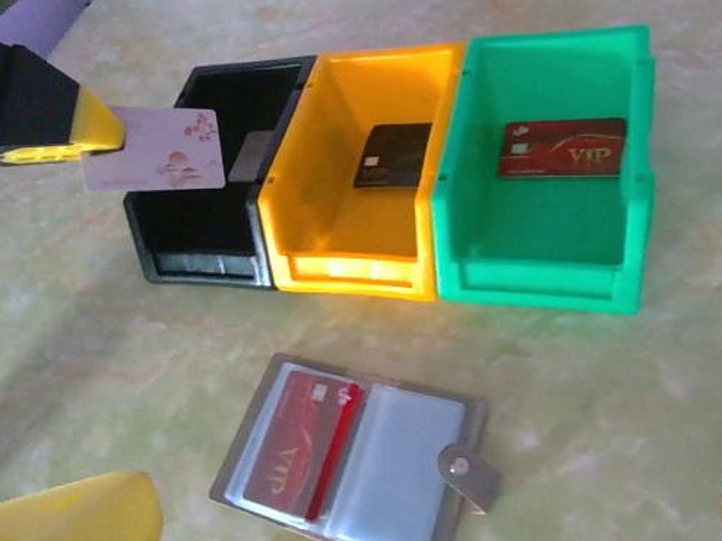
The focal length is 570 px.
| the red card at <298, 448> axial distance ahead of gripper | 211 mm |
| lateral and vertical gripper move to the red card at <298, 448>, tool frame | 86 mm to the left; 180 mm down |
